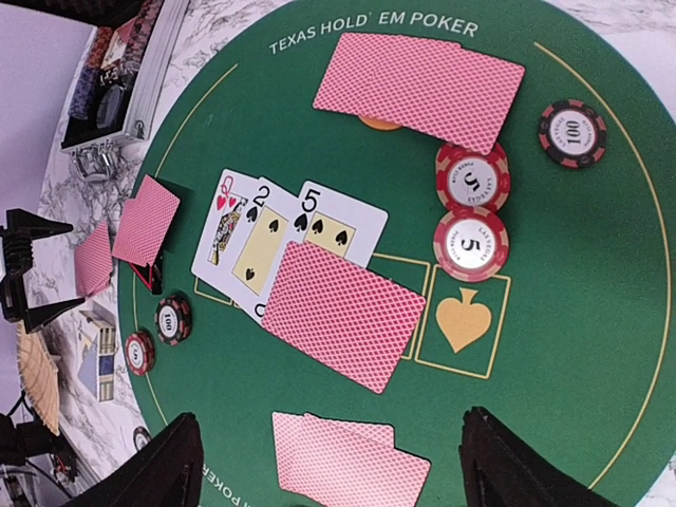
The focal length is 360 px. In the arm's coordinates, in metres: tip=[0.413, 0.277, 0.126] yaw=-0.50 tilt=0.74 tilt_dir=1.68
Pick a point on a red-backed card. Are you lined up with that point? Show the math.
Red-backed card: at (332, 308)
Where the gripper would land if it went straight down: (424, 366)
Error right in the image ~ -0.058 m
Error up in the image ~ 0.032 m
Image right, in the arm's axes = (cos(yaw), sin(yaw)) = (cos(-0.50), sin(-0.50)) = (0.878, -0.479)
Image up, in the arm's axes = (-sin(yaw), cos(yaw)) = (0.479, 0.878)
Move = error right * image right + error up * image up = -0.058 * (0.878, -0.479) + 0.032 * (0.479, 0.878) = (-0.036, 0.056) m
Goal = tip + move = (0.413, 0.277) + (-0.036, 0.056) = (0.377, 0.333) m
Distance to move = sqrt((-0.036)**2 + 0.056**2) = 0.067 m
Lined up (within 0.02 m)? 0.067 >= 0.02, so no
